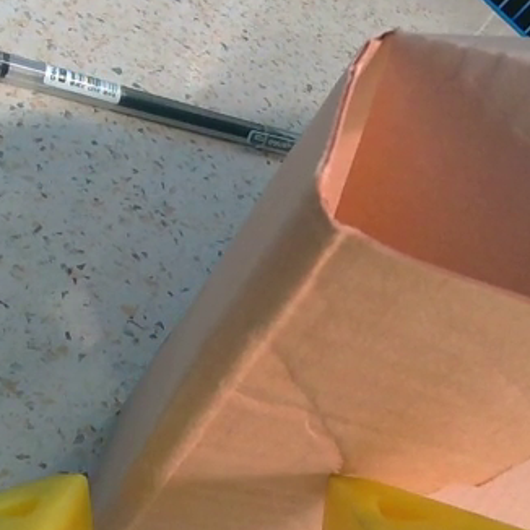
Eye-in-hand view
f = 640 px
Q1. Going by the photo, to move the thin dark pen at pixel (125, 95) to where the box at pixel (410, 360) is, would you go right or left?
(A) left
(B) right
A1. B

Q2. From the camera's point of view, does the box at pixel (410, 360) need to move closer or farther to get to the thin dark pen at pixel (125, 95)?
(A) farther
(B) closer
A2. A

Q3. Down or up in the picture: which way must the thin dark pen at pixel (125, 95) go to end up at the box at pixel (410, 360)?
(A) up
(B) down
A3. B

